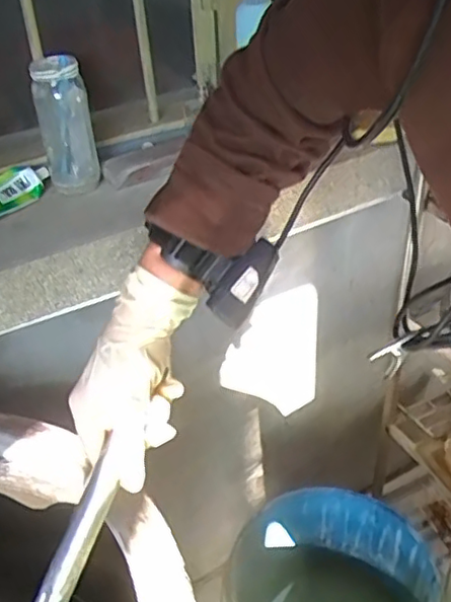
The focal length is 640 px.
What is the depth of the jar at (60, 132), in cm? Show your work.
Edges: (51, 55), (81, 193)
True size ≈ 18.2 cm
Apparent size = √((81 - 51)² + (193 - 55)²) = 141 px
Depth = focal length × true size / apparent size = 640 × 18.2 / 141 = 82.6 cm
